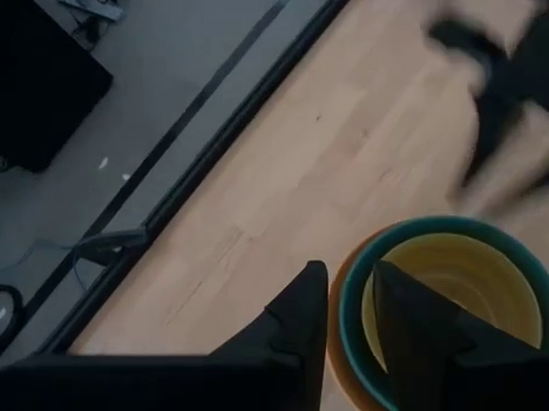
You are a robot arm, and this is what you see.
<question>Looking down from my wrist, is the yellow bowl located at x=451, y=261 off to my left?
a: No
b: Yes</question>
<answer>a</answer>
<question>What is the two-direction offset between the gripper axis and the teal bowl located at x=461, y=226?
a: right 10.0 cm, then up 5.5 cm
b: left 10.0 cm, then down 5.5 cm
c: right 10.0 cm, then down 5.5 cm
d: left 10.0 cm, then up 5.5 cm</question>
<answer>c</answer>
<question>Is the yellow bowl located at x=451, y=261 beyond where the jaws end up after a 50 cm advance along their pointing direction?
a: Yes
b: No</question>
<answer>b</answer>
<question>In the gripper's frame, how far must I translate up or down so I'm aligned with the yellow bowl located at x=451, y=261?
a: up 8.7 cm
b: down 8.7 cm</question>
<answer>b</answer>
